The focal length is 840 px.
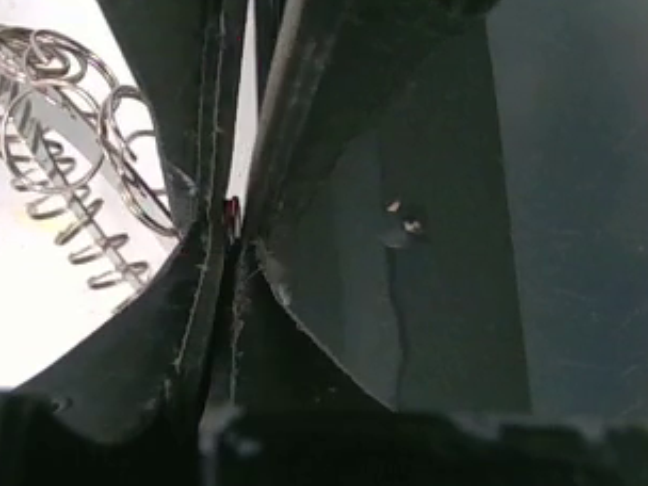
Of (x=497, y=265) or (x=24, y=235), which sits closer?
(x=24, y=235)

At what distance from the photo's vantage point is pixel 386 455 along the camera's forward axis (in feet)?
0.110

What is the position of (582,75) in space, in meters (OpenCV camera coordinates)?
(0.148, -0.097, 0.487)

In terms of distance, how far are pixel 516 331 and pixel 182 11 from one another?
0.377 m

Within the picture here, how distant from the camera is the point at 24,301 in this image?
0.367 metres

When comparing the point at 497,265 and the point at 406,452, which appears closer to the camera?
the point at 406,452

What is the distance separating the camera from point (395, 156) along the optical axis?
43.9cm

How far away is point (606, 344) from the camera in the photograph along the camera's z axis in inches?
17.88

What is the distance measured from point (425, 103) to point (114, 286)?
19.1 cm

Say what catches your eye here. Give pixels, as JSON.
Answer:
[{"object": "keyring", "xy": [50, 143]}]

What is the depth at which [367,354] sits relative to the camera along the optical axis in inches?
16.26

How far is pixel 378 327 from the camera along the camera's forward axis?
417 millimetres

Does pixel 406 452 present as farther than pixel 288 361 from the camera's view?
No

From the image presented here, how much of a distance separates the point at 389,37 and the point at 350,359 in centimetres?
33.4

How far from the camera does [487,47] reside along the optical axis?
47.1 centimetres

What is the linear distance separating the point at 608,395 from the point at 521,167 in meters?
0.124

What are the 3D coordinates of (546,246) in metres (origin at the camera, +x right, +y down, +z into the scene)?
(0.117, 0.001, 0.456)

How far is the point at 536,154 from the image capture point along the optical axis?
466 millimetres
